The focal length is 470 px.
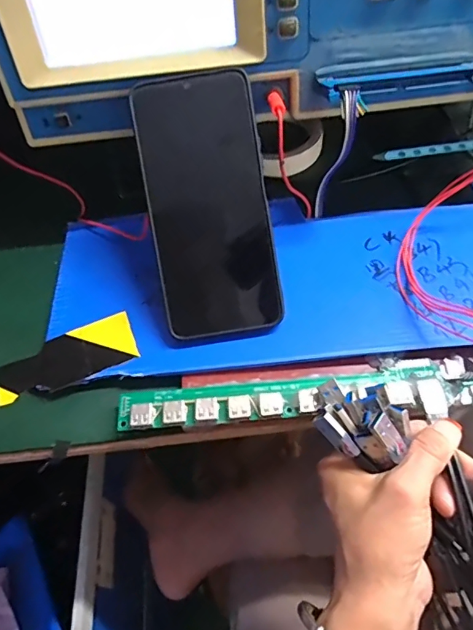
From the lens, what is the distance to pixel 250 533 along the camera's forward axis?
475 millimetres

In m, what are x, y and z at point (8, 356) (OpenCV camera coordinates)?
(-0.162, 0.029, 0.336)

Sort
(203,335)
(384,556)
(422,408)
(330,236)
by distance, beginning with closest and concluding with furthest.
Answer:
1. (384,556)
2. (422,408)
3. (203,335)
4. (330,236)

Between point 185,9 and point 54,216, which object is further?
point 54,216

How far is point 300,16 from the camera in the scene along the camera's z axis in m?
0.29

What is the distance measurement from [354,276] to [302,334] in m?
0.06

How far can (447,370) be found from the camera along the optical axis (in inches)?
11.73

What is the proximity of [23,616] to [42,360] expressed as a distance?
37.1 cm

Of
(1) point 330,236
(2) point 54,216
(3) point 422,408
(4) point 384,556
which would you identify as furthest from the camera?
(2) point 54,216

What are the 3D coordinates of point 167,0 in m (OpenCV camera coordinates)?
(-0.042, -0.192, 0.289)

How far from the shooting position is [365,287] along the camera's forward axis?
0.33 meters

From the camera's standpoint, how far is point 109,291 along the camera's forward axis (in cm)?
34.8

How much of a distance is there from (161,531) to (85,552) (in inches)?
3.66

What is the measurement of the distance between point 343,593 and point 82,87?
331 millimetres

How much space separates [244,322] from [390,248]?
125 mm

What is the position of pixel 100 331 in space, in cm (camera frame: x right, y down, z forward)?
(-9.5, 1.2, 33.0)

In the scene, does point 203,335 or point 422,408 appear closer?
point 422,408

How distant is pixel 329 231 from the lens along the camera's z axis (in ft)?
1.17

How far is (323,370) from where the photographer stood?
304 millimetres

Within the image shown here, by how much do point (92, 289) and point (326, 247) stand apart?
17.6 cm

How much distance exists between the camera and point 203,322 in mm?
308

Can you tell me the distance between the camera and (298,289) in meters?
0.33

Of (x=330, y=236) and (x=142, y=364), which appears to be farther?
(x=330, y=236)
